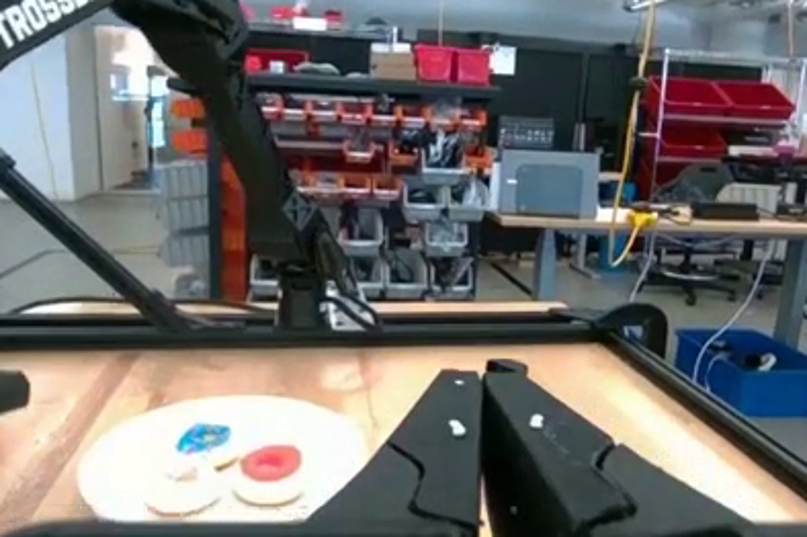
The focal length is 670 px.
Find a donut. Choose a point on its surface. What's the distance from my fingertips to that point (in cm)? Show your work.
Where the fingertips would meet: pixel (476, 384), depth ≈ 10.9 cm
Donut: pixel (267, 486), depth ≈ 43.9 cm
Ahead = object depth - fingertip depth = 43.9 - 10.9 = 33.0 cm
Right of the fingertips ≈ -10.7 cm
Down from the fingertips ≈ 12.4 cm
Distance = √(ahead² + right² + down²) = √(33.0² + (-10.7)² + 12.4²) = 36.8 cm
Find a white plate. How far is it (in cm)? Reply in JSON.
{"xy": [275, 421], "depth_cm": 53.1}
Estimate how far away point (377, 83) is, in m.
2.252
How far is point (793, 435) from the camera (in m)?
2.340
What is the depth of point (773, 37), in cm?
505.5
